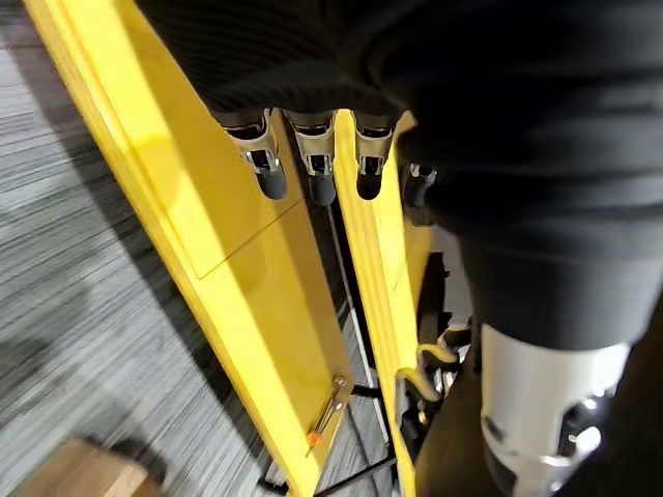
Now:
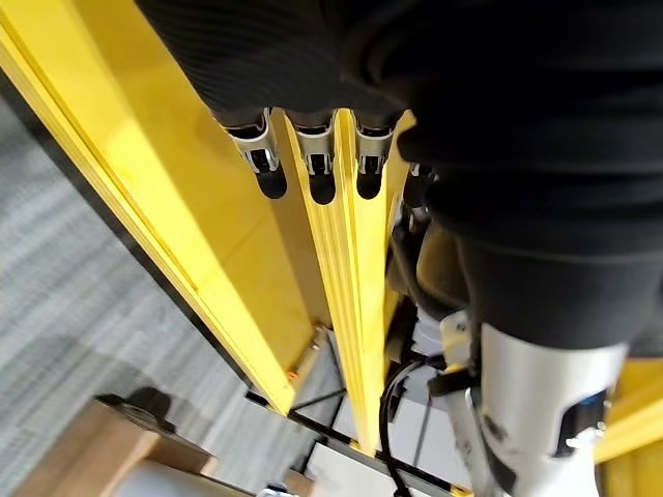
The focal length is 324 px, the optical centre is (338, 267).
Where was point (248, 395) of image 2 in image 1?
[262, 481]
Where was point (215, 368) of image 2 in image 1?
[222, 432]
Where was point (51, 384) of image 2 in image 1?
[18, 404]
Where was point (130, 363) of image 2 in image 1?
[117, 400]
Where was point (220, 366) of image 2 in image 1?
[227, 429]
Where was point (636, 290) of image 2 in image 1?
on the gripper
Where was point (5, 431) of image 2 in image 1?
out of view
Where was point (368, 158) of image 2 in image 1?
on the gripper
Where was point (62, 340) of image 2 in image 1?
[42, 348]
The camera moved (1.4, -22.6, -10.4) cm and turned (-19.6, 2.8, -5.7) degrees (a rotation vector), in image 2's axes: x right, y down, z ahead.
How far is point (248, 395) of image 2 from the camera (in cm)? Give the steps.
Match in image 1: (262, 481)
Lens distortion: small
Corrected for the turn = (262, 481) rotated by (19.6, -2.8, 5.7) degrees = (244, 341)
Parallax in y = 341 − 395 = -54 px
Pixels from centre = 341 − 267 = 74 px
Depth = (focal length × move down − pixels from centre × move ahead) ÷ parallax = (324 × (-22.6) − 74 × (-10.4)) ÷ (-54) = (-7322.4 − (-769.6)) ÷ (-54) = -6552.8 ÷ (-54) = 121.3 cm
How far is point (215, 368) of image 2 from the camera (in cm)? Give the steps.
Match in image 1: (222, 432)
Lens distortion: small
Corrected for the turn = (222, 432) rotated by (19.6, -2.8, 5.7) degrees = (207, 299)
Parallax in y = 299 − 368 = -69 px
Pixels from centre = 299 − 267 = 32 px
Depth = (focal length × move down − pixels from centre × move ahead) ÷ parallax = (324 × (-22.6) − 32 × (-10.4)) ÷ (-69) = (-7322.4 − (-332.8)) ÷ (-69) = -6989.6 ÷ (-69) = 101.3 cm
